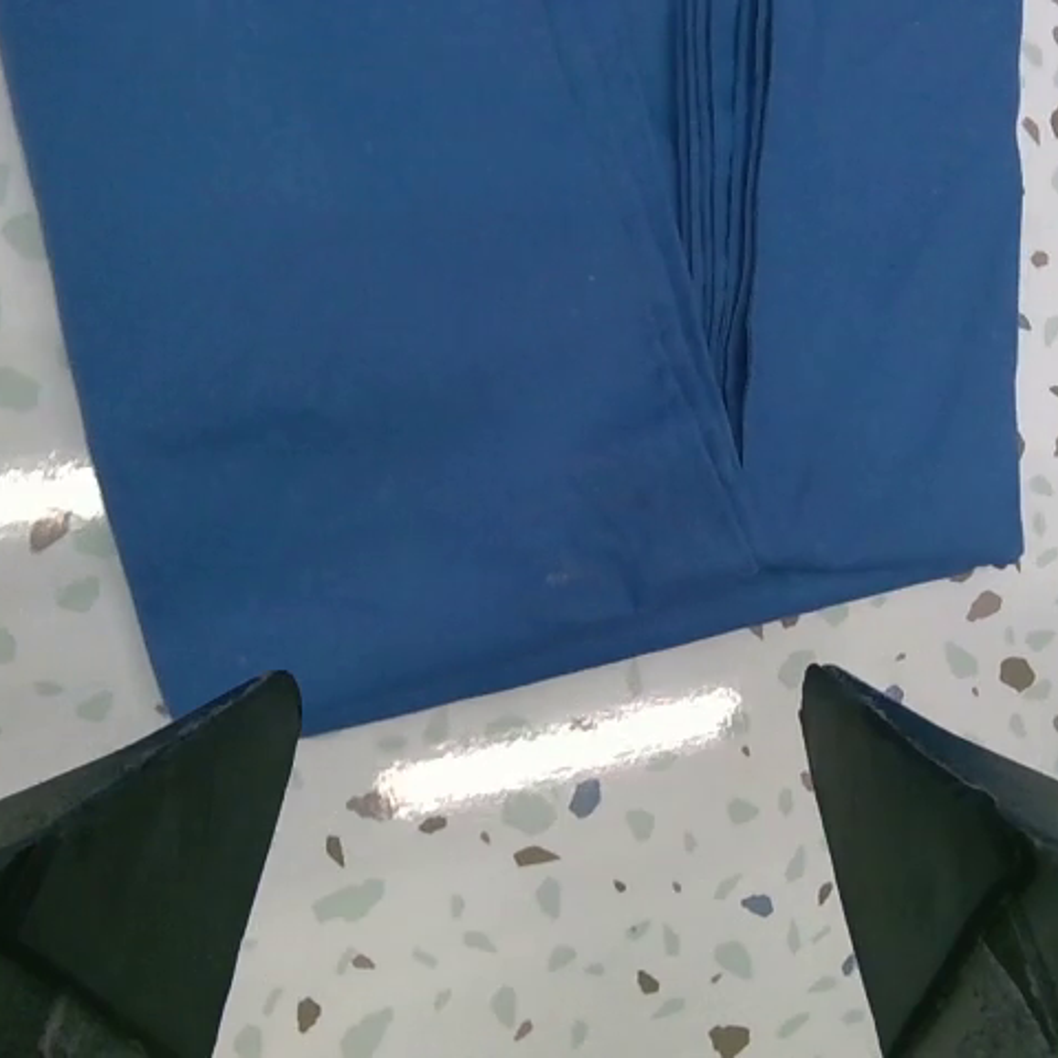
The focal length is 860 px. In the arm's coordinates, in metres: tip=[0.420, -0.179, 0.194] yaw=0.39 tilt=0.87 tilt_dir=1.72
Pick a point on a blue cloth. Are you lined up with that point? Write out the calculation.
Blue cloth: pixel (523, 340)
Where the gripper would land if it went straight down: (441, 599)
Gap right in the picture ≈ 0.028 m
Gap up in the picture ≈ 0.094 m
Picture right, in the arm's axes = (cos(yaw), sin(yaw)) = (cos(0.39), sin(0.39)) = (0.925, 0.380)
Picture up, in the arm's axes = (-sin(yaw), cos(yaw)) = (-0.380, 0.925)
Move = gap right × picture right + gap up × picture up = 0.028 × (0.925, 0.380) + 0.094 × (-0.380, 0.925) = (-0.010, 0.098) m
New position = tip + move = (0.420, -0.179) + (-0.010, 0.098) = (0.410, -0.081) m
Length of the move = √((-0.010)² + 0.098²) = 0.099 m
Lined up (within 0.02 m)? 0.099 ≥ 0.02, so no
